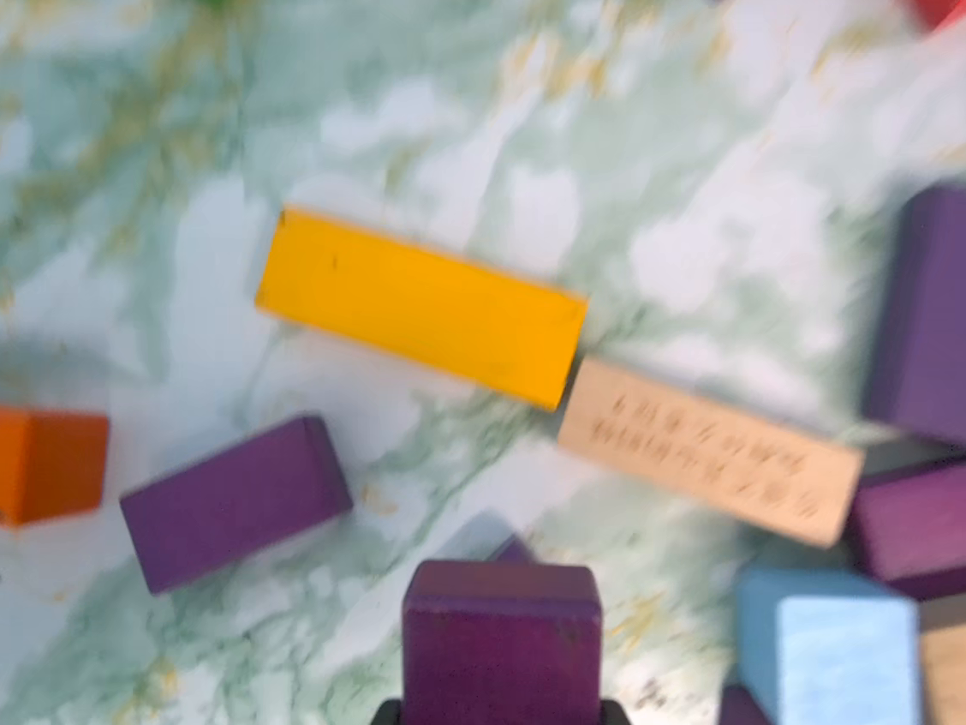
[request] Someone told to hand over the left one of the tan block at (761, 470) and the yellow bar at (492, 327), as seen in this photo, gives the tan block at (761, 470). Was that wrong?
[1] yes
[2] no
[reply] [1]
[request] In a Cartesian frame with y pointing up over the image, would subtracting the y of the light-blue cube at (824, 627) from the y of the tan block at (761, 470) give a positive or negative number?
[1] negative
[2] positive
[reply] [2]
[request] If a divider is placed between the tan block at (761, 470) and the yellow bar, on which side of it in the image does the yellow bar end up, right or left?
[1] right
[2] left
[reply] [2]
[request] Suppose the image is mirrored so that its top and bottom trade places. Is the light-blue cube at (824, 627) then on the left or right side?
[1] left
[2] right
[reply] [2]
